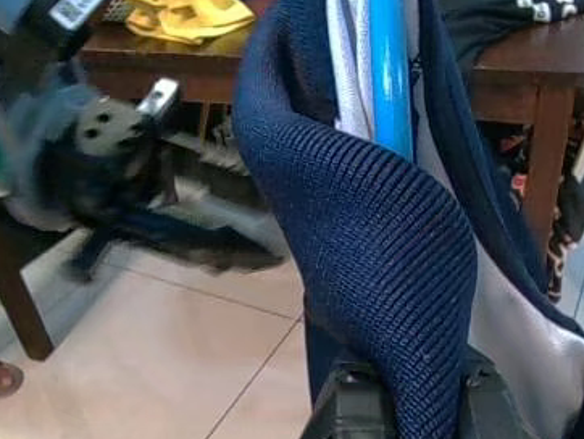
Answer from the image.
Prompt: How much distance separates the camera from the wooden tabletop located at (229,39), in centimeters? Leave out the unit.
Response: 93.2

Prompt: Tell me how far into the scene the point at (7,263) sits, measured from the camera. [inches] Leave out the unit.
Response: 47.7

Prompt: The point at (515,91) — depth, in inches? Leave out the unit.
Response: 30.3

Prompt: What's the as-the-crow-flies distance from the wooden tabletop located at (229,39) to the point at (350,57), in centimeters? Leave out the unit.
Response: 85.0

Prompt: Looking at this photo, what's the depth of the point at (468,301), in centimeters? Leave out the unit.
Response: 8.2

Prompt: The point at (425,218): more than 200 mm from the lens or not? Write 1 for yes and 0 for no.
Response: 0

